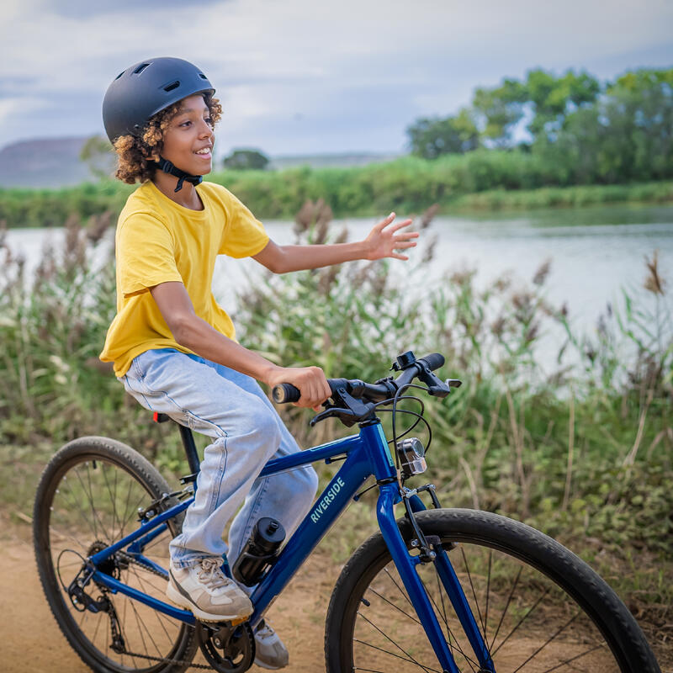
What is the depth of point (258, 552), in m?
2.162
